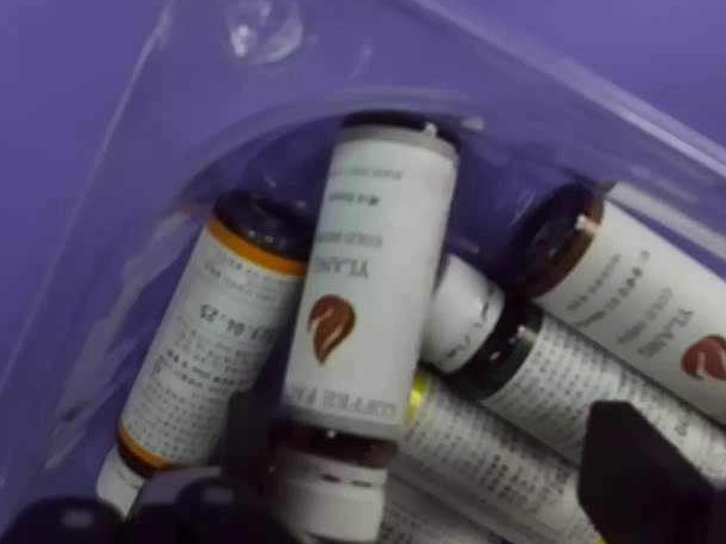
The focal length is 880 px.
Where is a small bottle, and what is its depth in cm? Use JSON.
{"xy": [472, 463], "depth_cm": 18.3}
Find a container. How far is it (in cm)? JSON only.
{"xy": [307, 37], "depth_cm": 17.5}
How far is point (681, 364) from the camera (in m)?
0.169
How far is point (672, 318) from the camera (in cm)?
16.5
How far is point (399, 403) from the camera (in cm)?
16.1
